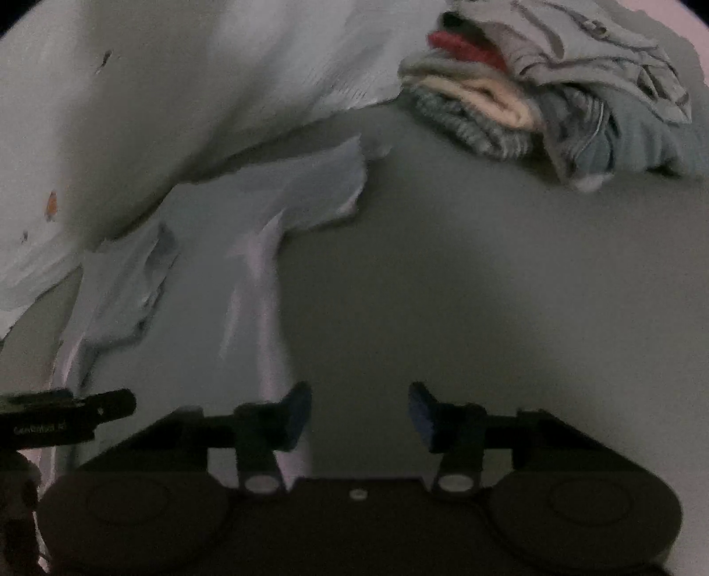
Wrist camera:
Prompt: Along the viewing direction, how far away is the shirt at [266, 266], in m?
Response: roughly 0.278 m

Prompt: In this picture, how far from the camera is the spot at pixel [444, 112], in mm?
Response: roughly 321 mm

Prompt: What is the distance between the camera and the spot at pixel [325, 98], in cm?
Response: roughly 43.0 cm

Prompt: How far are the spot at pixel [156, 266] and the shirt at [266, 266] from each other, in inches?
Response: roughly 6.3 in

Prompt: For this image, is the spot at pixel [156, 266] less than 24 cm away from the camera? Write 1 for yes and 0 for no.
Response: 0

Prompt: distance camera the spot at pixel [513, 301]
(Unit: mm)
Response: roughly 201 mm

